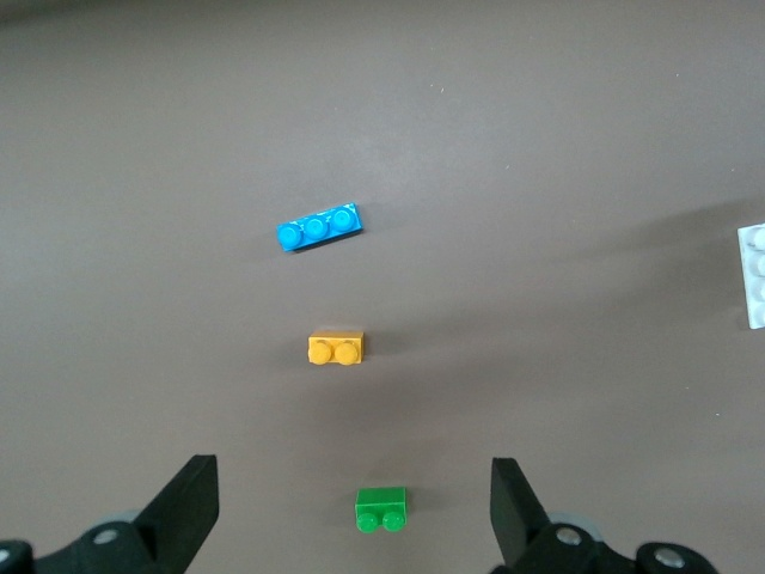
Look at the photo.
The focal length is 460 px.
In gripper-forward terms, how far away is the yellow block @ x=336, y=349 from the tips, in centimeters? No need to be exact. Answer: 38 cm along the approach axis.
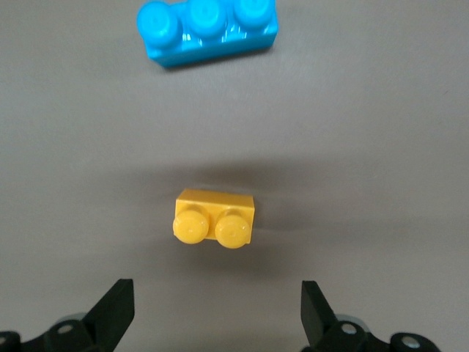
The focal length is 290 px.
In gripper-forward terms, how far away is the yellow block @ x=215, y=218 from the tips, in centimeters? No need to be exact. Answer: 6 cm along the approach axis.
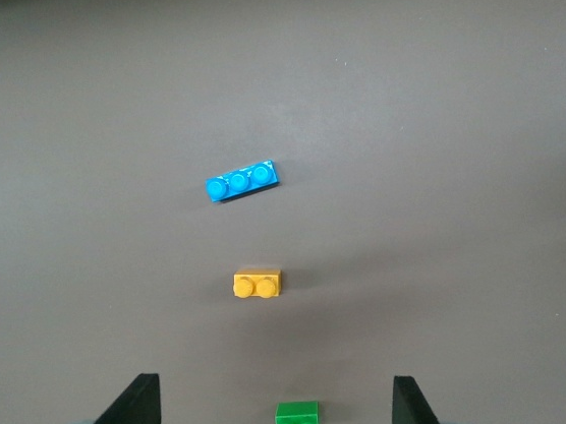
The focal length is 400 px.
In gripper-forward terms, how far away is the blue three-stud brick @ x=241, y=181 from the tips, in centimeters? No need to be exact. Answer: 37 cm along the approach axis.
